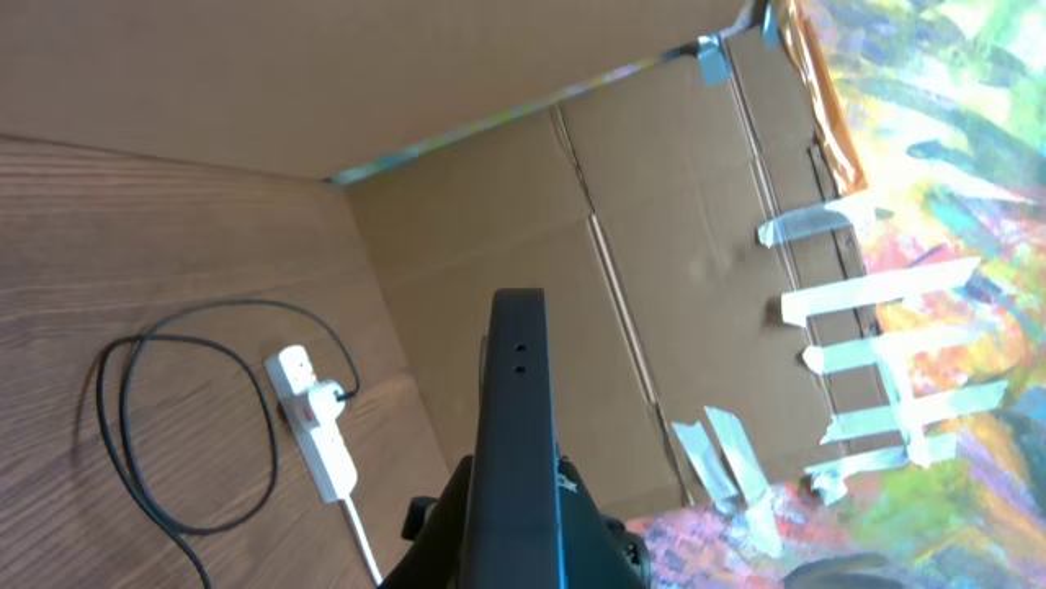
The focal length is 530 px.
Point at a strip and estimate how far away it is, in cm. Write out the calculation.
Position in the image: (880, 287)
Edges: (782, 311), (972, 270)
Size in pixels = √((972 − 782)² + (311 − 270)²) = 194 px
Real size ≈ 32.2 cm
Depth = focal length × real size / size in pixels = 530 × 32.2 / 194 = 88.0 cm
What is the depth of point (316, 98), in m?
0.617
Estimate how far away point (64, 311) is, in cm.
44.5
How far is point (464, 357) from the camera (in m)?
1.052
